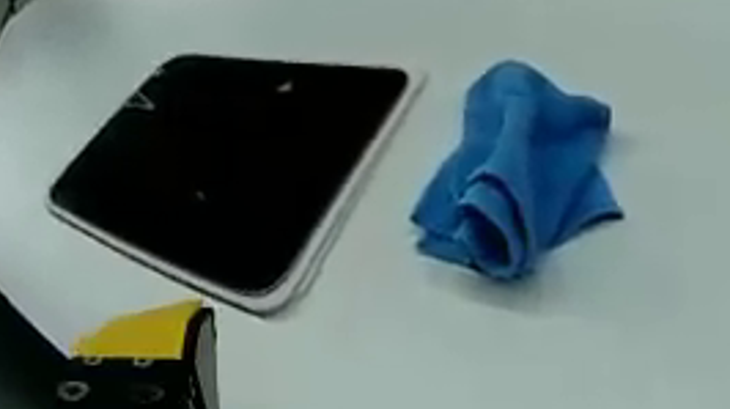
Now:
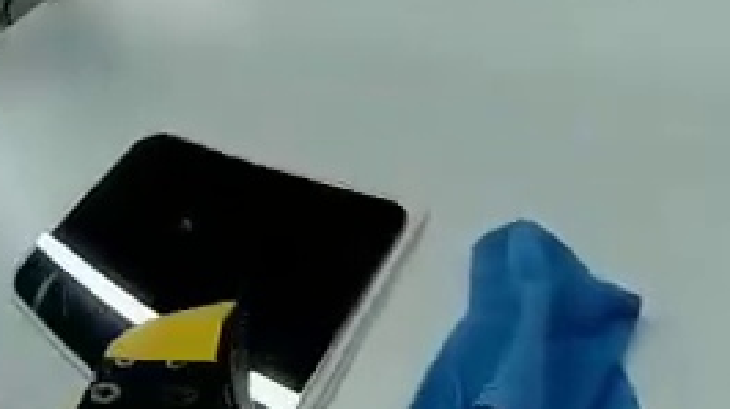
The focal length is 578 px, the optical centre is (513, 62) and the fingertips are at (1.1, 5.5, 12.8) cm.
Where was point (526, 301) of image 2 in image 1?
[509, 109]
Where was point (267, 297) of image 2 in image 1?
[282, 162]
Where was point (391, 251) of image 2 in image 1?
[394, 107]
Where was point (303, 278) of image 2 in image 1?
[314, 141]
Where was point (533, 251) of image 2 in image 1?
[516, 78]
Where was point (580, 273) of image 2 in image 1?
[555, 93]
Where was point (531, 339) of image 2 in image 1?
[515, 138]
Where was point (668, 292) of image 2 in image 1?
[637, 114]
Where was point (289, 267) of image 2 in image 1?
[301, 135]
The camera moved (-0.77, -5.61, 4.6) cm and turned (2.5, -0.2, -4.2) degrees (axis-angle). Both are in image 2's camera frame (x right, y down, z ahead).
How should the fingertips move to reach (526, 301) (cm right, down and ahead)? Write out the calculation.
Match in image 1: (509, 109)
Lens distortion: too large to triangulate
Depth by eye ≈ 19.7 cm
Right of the camera ≈ 0.5 cm
Down from the camera ≈ 8.7 cm
Offset = (right, down, depth) - fingertips = (0.5, 8.7, 19.7) - (1.1, 5.5, 12.8) = (-0.6, 3.2, 6.9) cm
Between the fingers? no
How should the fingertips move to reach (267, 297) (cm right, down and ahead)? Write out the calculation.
Match in image 1: (282, 162)
Lens distortion: too large to triangulate
Depth by eye ≈ 23.0 cm
Right of the camera ≈ -11.2 cm
Down from the camera ≈ 10.7 cm
Offset = (right, down, depth) - fingertips = (-11.2, 10.7, 23.0) - (1.1, 5.5, 12.8) = (-12.3, 5.2, 10.2) cm
Between the fingers? no
